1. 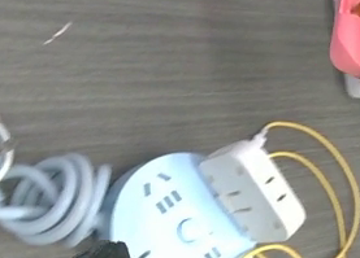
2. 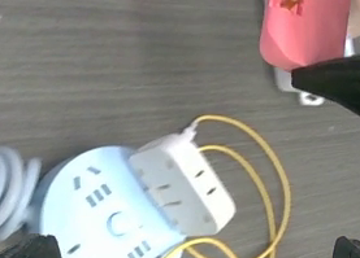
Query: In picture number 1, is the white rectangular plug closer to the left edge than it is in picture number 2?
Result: no
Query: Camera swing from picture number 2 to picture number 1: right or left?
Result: left
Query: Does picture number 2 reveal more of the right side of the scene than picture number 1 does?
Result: yes
